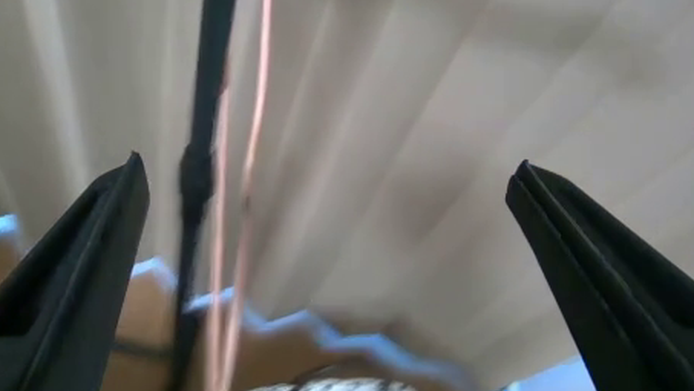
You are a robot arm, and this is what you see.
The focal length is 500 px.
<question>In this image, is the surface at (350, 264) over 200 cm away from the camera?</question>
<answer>no</answer>
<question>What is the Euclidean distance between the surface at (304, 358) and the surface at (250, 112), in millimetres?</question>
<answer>659 mm</answer>
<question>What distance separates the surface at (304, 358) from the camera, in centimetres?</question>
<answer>113.8 cm</answer>
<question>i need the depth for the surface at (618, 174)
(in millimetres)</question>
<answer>759 mm</answer>
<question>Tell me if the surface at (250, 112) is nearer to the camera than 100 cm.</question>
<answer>yes</answer>
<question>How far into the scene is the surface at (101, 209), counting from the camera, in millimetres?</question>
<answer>162 mm</answer>
